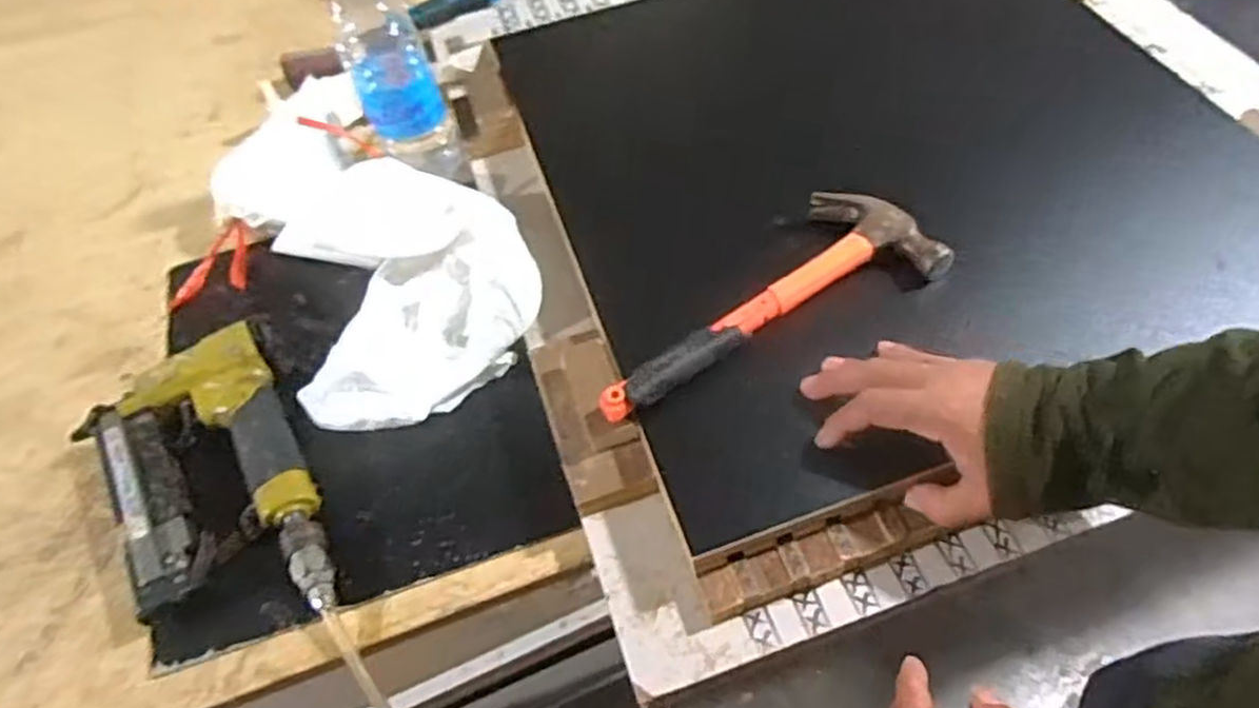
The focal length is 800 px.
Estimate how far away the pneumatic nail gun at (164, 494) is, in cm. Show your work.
Opposite edges: (230, 324), (323, 614)
Actual size: about 20.6 cm
Size in the image = sqrt((323 - 230)^2 + (614 - 324)^2) = 305 px
Distance from the camera = focal length * actual size / size in the image = 800 * 20.6 / 305 = 54.0 cm
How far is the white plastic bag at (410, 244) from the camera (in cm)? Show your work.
Opposite edges: (307, 80), (455, 408)
Actual size: about 30.1 cm
Size in the image = sqrt((455 - 307)^2 + (408 - 80)^2) = 360 px
Distance from the camera = focal length * actual size / size in the image = 800 * 30.1 / 360 = 66.9 cm
